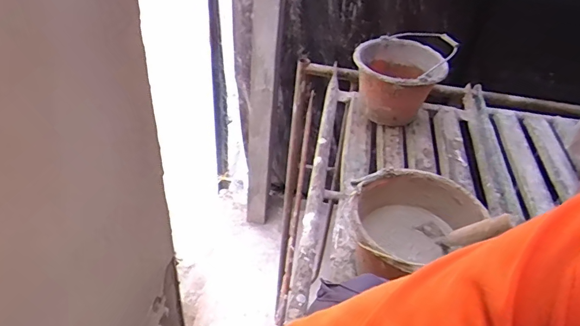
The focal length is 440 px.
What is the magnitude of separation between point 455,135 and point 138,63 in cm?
104.6

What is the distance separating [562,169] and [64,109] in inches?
52.81

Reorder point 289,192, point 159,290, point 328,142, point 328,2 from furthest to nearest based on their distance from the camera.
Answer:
point 328,2 > point 289,192 > point 328,142 > point 159,290

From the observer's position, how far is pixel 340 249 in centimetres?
100.6

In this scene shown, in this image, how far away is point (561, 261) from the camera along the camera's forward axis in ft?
0.66

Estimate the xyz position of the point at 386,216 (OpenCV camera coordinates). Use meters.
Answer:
(0.210, 0.117, 0.951)

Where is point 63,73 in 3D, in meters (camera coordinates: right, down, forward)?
(-0.247, -0.098, 0.476)

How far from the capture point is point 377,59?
1412 mm

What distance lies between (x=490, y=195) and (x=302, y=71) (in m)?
0.82

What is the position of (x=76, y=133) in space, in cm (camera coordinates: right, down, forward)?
(-25.9, -3.5, 52.8)

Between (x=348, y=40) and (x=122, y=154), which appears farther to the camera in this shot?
(x=348, y=40)

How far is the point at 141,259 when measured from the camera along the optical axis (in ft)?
2.65

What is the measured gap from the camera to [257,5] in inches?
93.29

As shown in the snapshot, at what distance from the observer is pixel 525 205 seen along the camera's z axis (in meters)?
1.20

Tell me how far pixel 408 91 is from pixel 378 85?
89 mm

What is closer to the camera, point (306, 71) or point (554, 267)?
point (554, 267)

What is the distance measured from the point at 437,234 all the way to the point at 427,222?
3.3 cm

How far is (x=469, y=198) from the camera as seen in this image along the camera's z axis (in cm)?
90.3

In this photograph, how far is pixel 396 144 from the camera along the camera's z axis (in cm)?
129.9

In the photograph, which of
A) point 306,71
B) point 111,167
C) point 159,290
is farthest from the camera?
point 306,71

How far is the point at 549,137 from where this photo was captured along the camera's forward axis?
55.35 inches

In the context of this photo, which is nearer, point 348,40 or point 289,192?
point 289,192

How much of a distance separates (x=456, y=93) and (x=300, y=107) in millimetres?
599
